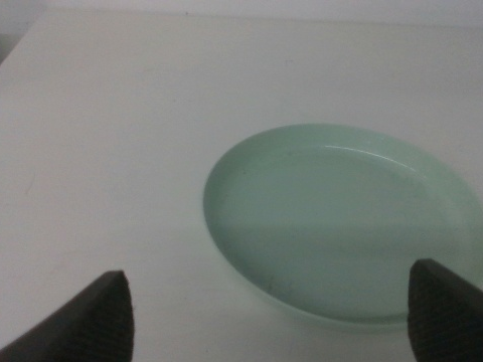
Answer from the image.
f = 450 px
Would you say the mint green bowl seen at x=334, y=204 is less than 30 cm from the gripper's fingertips? Yes or no?
=> Yes.
